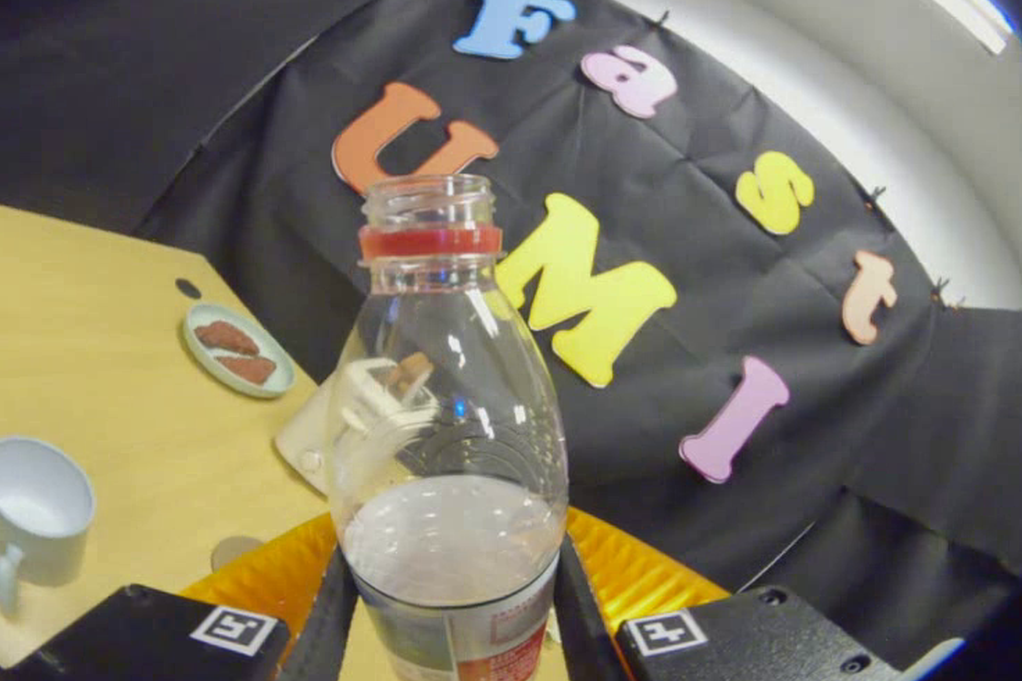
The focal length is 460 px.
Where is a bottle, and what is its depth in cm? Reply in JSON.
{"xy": [445, 438], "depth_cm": 9.2}
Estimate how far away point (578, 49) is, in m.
0.914
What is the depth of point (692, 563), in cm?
79.4
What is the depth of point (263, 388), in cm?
58.0
